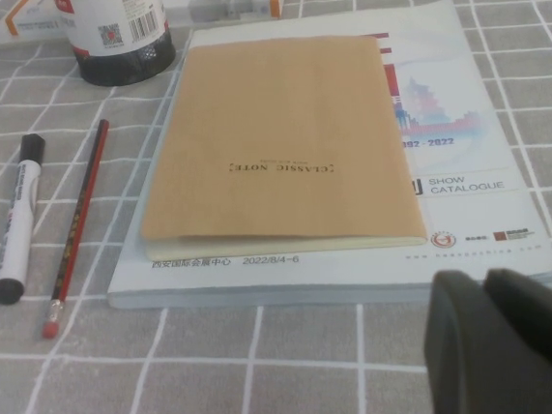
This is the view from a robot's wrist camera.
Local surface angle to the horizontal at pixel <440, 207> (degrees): 0
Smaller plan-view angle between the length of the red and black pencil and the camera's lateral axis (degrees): 86
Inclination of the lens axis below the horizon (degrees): 42
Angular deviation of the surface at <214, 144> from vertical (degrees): 87
